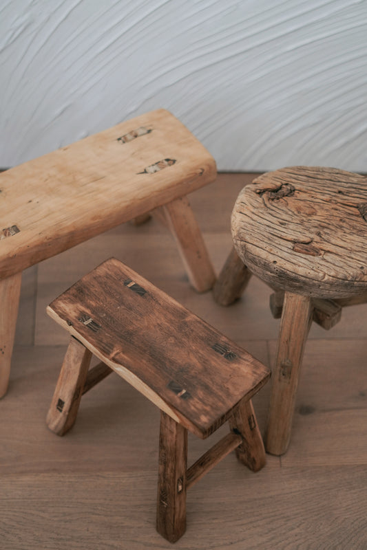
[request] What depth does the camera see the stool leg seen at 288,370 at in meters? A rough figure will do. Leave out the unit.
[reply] 1.5
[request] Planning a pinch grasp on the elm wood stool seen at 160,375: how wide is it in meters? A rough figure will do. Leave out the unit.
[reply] 0.3
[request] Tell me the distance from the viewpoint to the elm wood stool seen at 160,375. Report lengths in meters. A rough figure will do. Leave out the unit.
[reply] 1.3
